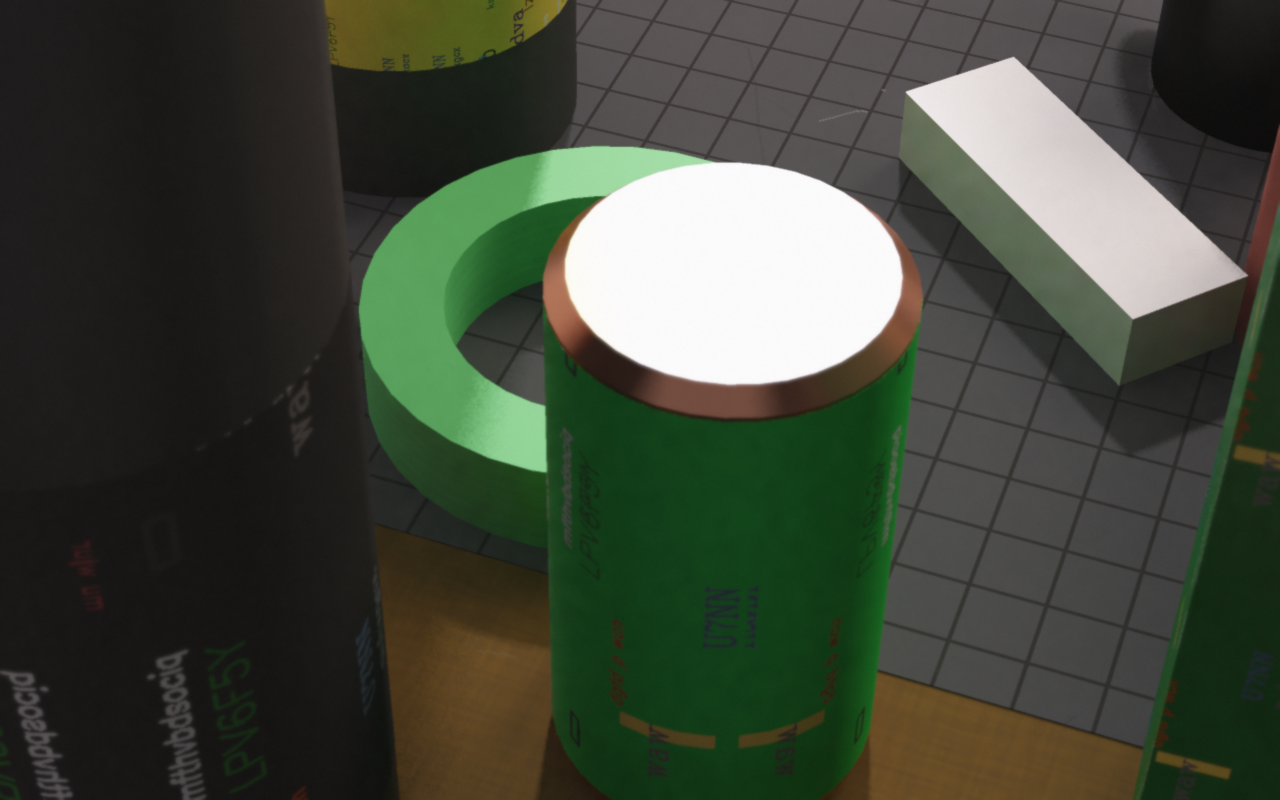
Estimate the distance between the camera and the can at (x=723, y=480). Round it.
41 cm.
Looking at this photo, what's the depth of the spot at pixel (x=197, y=749)? Round it.
38 cm.
Checking: how far is the block at (x=1071, y=220) from my camera right now? Round it.
59 cm.
how far the block at (x=1071, y=220) from the can at (x=723, y=480)
Round it.
21 cm.
Depth-wise, which is further back, the spot at pixel (x=446, y=168) or the spot at pixel (x=119, y=100)?
The spot at pixel (x=446, y=168).
Is the spot at pixel (x=106, y=390) more than 60 cm from where the picture was taken? True or false?
False.
